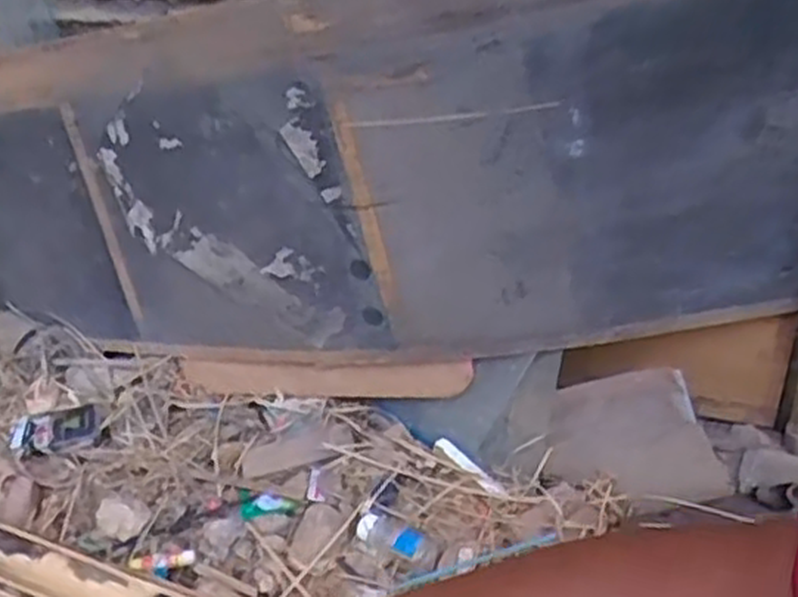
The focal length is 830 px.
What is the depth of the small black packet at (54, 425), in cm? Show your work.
Edge pixels: (9, 440), (101, 423)
Actual size ≈ 12.3 cm
Size in the image = sqrt((101 - 9)^2 + (440 - 423)^2) = 94 px
Distance from the camera = focal length * actual size / size in the image = 830 * 12.3 / 94 = 108.6 cm
